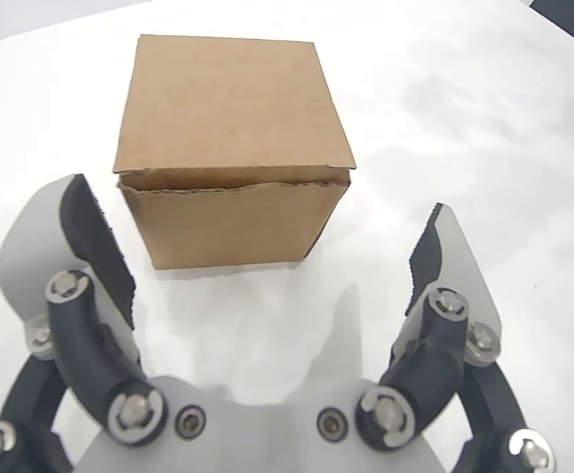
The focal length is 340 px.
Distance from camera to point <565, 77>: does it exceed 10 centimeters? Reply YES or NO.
YES
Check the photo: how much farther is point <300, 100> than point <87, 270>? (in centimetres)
About 4.0 centimeters
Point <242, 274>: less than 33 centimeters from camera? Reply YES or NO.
YES
